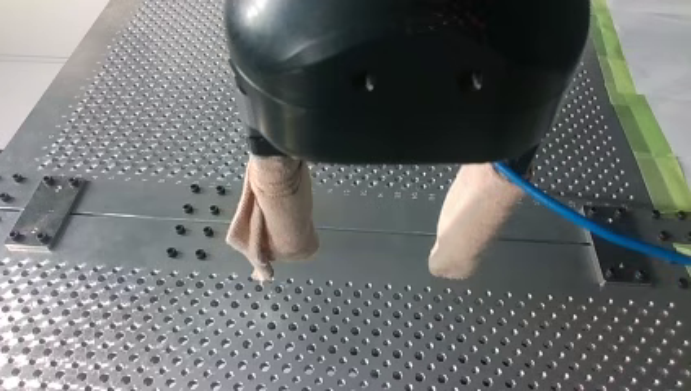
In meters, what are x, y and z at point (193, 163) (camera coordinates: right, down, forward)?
(-0.192, -0.057, 0.602)

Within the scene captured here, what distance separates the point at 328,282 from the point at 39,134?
430mm

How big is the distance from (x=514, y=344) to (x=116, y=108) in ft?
1.88

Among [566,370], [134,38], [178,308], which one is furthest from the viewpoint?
[134,38]

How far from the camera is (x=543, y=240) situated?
1.714 feet

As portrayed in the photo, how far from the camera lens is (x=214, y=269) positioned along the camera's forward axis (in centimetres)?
51.1

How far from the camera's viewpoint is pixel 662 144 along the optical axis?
644mm

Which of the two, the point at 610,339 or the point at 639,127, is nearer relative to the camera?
the point at 610,339

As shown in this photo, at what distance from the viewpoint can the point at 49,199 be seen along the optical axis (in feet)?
1.83

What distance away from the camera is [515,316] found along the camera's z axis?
475 millimetres

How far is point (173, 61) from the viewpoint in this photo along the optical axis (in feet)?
2.42

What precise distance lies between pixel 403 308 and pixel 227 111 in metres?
0.37

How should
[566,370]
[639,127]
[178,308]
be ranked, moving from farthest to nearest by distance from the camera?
[639,127], [178,308], [566,370]

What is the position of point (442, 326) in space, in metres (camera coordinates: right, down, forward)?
(0.086, 0.110, 0.469)

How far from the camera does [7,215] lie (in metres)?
0.55

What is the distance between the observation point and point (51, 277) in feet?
1.64

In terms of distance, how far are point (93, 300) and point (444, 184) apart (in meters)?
0.39

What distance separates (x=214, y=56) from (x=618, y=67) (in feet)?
1.99

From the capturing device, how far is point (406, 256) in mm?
512

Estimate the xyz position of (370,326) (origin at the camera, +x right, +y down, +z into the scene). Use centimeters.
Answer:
(1.9, 11.0, 46.9)

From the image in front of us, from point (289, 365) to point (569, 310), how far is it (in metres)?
0.27

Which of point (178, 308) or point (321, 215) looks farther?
point (321, 215)

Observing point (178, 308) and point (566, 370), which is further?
point (178, 308)
